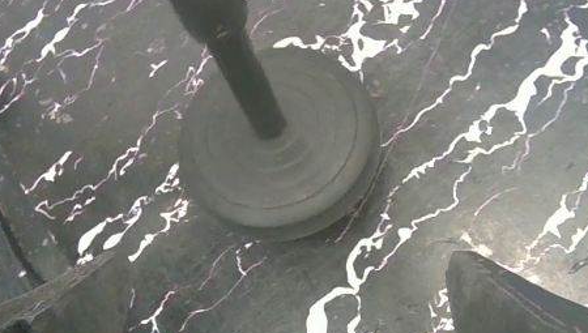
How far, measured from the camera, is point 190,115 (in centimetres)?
33.5

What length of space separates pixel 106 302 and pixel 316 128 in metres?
0.194

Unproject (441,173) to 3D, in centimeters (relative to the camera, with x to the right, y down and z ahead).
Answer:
(8.3, 0.4, 32.1)

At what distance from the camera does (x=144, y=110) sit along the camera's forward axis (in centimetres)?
40.1

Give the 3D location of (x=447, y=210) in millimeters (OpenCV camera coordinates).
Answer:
(85, 25, 312)

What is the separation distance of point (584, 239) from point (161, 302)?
243 mm

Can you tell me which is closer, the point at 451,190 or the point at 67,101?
the point at 451,190

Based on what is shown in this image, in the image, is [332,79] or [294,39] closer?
[332,79]

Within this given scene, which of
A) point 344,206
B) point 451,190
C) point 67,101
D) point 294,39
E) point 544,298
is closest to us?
point 544,298

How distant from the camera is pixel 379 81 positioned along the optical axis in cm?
35.2

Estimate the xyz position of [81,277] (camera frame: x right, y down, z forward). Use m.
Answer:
(-0.045, 0.023, 0.118)

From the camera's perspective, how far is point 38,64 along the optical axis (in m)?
0.449

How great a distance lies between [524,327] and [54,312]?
84 millimetres

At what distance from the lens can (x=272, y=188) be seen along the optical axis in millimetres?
301

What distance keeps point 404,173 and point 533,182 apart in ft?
0.229

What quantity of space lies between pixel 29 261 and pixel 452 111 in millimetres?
300

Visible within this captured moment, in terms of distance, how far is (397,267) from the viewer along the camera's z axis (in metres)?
0.310

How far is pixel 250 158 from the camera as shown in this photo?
12.26 inches

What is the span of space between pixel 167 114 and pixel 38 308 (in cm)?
30.4

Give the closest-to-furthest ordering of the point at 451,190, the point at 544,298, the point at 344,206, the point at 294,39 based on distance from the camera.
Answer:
the point at 544,298
the point at 344,206
the point at 451,190
the point at 294,39

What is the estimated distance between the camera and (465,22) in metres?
0.348

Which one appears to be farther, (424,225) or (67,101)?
(67,101)

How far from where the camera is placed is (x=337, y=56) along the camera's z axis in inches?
14.45
